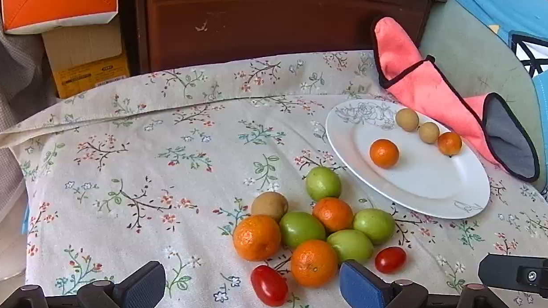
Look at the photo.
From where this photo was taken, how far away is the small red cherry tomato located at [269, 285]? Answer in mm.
207 millimeters
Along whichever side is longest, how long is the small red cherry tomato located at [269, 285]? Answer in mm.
30 millimeters
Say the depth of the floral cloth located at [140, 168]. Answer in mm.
290 millimeters
